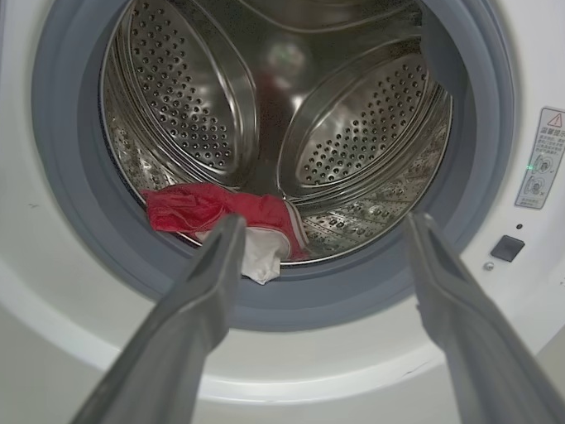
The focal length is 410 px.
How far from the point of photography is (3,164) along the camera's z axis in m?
0.311

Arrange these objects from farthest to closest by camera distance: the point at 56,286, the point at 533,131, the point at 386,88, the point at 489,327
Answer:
the point at 386,88 → the point at 56,286 → the point at 533,131 → the point at 489,327

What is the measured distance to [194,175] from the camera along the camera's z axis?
0.737m

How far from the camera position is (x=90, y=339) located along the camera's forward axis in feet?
1.285

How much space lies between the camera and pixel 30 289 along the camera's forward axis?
1.208 ft

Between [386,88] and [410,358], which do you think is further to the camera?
[386,88]

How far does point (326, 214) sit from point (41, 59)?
0.519 metres

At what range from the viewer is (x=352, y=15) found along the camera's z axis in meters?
0.586

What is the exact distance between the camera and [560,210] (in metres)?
0.310

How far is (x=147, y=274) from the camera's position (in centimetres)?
35.9

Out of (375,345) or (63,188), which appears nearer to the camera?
(63,188)

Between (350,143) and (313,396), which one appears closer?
(313,396)

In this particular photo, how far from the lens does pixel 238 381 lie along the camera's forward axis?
1.386 feet

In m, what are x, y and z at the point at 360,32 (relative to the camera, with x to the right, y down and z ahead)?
(0.116, -0.271, 0.601)

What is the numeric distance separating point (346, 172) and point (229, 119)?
221 millimetres

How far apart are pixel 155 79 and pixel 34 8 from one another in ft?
1.377

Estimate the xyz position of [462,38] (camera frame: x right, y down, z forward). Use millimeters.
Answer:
(114, -111, 247)

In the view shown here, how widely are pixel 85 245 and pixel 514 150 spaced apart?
34.5 cm

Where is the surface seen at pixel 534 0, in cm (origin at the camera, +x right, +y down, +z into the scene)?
(15.8, -13.4, 23.5)

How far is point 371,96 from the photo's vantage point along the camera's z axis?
2.150 feet

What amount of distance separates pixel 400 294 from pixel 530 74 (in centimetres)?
20.9

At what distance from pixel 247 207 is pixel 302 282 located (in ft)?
0.478

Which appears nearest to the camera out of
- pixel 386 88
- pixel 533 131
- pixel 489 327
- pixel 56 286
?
pixel 489 327
